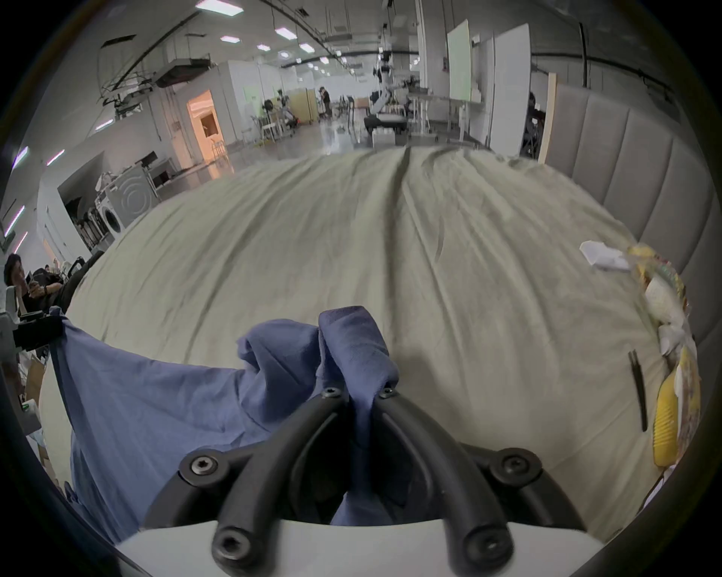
Give me the direct distance from point [348, 244] to point [197, 199]. In cm, please.
59.1 cm
Need depth of point [348, 244] from the camera. In cm, please.
24.9 cm
Between point [174, 248] and point [240, 124], which is further from where the shot was taken?
Point [240, 124]
In the actual world, point [482, 135] is how far from point [502, 374] (cm)?
361.6 cm
